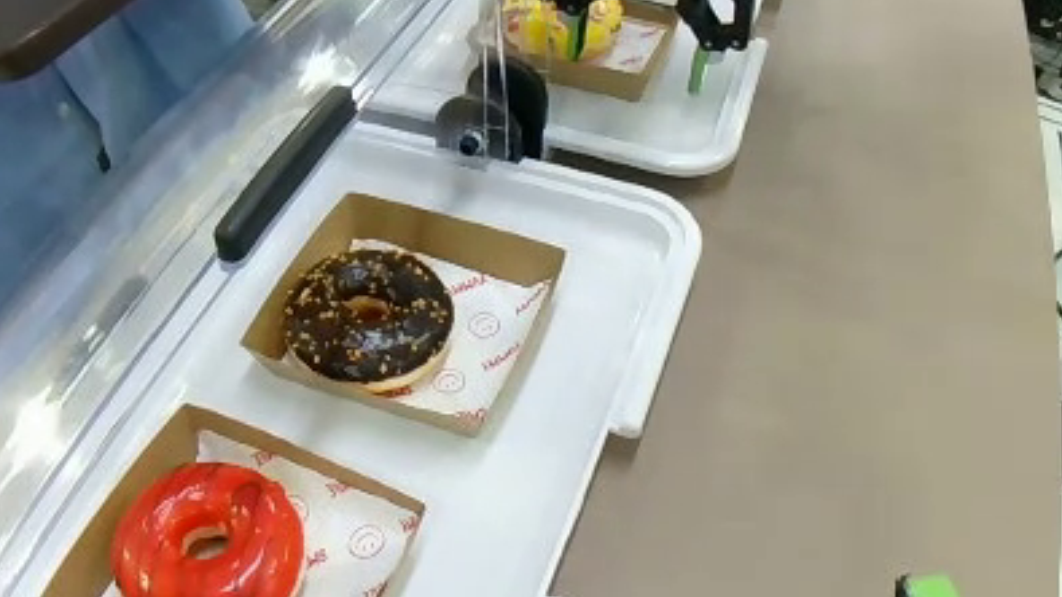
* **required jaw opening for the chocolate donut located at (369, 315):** 9 cm.
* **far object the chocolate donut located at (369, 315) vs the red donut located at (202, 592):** The chocolate donut.
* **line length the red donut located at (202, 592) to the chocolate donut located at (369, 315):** 18 cm.
